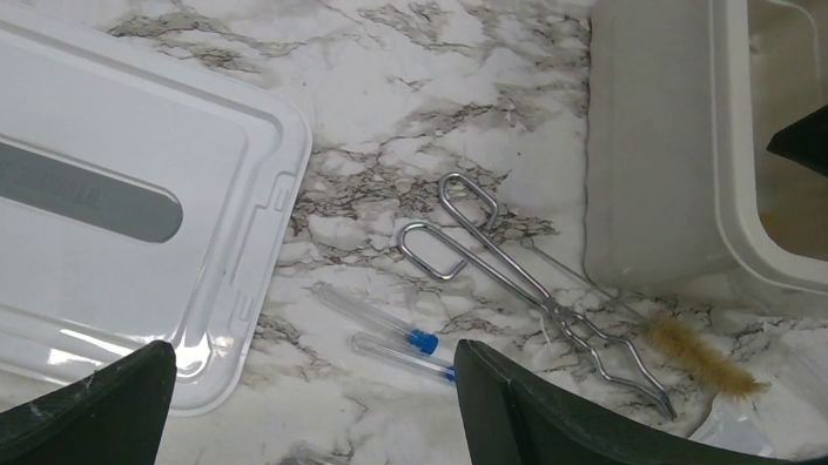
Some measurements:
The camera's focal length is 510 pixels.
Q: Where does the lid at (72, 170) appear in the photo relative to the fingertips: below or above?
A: above
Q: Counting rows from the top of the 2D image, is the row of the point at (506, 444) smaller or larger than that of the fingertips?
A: larger
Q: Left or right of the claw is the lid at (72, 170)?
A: left
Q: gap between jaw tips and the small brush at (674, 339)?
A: about 334 mm
